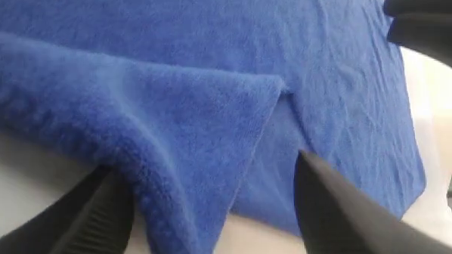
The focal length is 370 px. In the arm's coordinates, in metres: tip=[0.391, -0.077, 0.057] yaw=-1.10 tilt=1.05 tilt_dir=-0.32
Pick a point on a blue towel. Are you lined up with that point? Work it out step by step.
Blue towel: pixel (177, 51)
Spot straight below the gripper: (139, 181)
Offset right in the image: about 0.019 m
Offset up in the image: about 0.060 m
Image right, in the arm's axes = (cos(yaw), sin(yaw)) = (cos(-1.10), sin(-1.10)) = (0.454, -0.891)
Image up, in the arm's axes = (-sin(yaw), cos(yaw)) = (0.891, 0.454)
Move = offset right * image right + offset up * image up = 0.019 * (0.454, -0.891) + 0.060 * (0.891, 0.454) = (0.062, 0.010) m
Target = tip + move = (0.391, -0.077) + (0.062, 0.010) = (0.453, -0.067) m
Distance to move = sqrt(0.062^2 + 0.010^2) = 0.063 m
Lined up (within 0.02 m)? 0.063 >= 0.02, so no
